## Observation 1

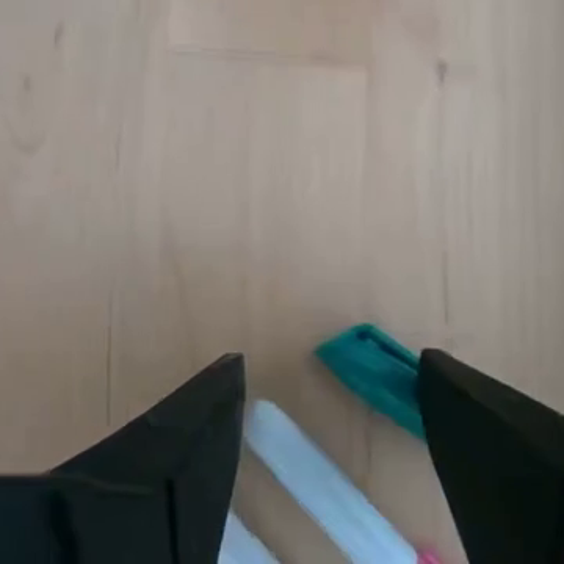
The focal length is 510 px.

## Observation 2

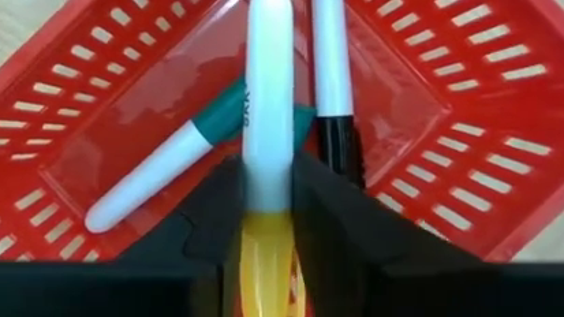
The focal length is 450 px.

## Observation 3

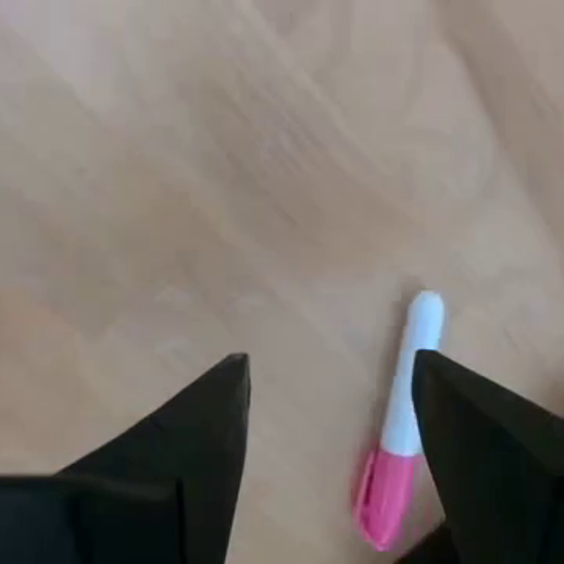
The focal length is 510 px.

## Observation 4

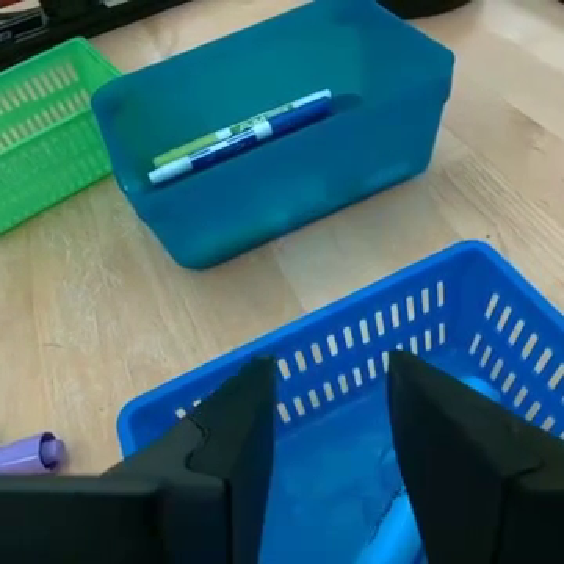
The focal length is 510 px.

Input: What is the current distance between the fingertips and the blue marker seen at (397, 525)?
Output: About 10.5 centimeters
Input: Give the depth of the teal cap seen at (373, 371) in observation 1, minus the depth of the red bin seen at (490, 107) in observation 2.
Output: -2.8 centimeters
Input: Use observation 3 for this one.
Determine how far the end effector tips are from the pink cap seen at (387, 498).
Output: About 8.8 centimeters
